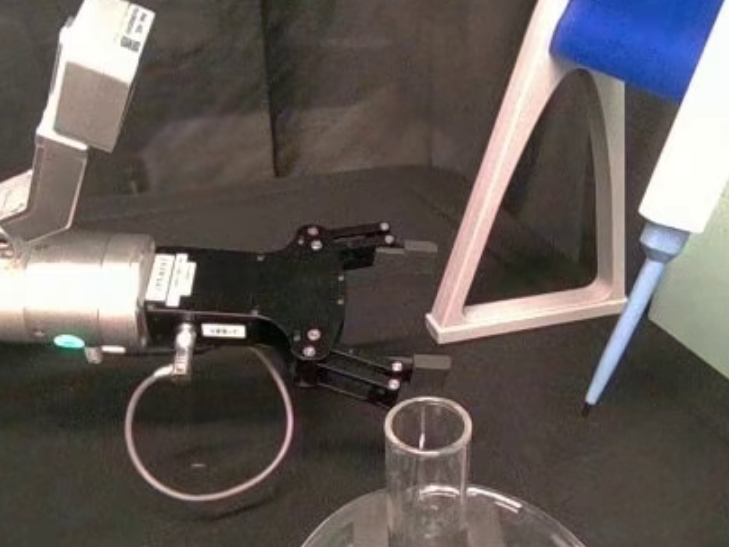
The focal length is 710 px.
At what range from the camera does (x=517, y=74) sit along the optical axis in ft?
1.481

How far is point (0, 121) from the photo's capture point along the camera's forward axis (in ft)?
2.235

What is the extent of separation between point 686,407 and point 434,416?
378 mm

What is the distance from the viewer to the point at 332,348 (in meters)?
0.335

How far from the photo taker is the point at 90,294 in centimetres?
32.9

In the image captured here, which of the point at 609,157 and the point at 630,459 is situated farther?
the point at 609,157

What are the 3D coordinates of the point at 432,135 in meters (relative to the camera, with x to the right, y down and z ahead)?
(0.081, -0.163, 0.844)

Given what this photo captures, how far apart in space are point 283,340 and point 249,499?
9.9 centimetres

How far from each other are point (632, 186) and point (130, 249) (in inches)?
26.45

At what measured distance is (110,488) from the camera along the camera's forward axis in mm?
384

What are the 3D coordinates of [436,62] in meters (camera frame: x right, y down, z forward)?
(0.081, -0.236, 0.797)

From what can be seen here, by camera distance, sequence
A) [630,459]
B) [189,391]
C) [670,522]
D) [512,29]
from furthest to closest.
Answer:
[512,29], [189,391], [630,459], [670,522]

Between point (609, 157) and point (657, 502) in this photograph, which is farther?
point (609, 157)

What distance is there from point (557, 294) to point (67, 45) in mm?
420

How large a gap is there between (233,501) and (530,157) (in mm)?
624

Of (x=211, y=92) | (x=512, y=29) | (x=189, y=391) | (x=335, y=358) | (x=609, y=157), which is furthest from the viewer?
(x=512, y=29)

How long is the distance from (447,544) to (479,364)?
363 mm

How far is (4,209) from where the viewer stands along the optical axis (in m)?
0.303

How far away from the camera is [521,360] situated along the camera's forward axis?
0.503 m

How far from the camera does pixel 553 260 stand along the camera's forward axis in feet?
2.084

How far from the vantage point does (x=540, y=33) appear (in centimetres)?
43.4

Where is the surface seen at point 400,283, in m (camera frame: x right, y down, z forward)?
(0.030, 0.009, 0.590)

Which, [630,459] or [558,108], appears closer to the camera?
[630,459]
